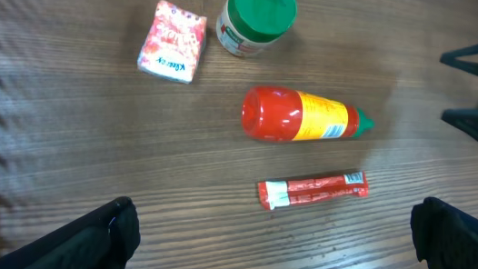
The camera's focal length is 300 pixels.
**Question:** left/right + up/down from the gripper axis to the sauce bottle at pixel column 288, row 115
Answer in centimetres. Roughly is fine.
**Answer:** Right 1 cm / down 7 cm.

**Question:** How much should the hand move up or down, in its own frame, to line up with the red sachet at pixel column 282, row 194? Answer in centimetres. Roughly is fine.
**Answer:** Down 17 cm.

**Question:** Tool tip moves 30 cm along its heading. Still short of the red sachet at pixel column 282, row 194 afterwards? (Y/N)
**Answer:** N.

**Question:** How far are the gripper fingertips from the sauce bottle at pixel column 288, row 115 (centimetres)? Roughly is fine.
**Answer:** 21 cm.

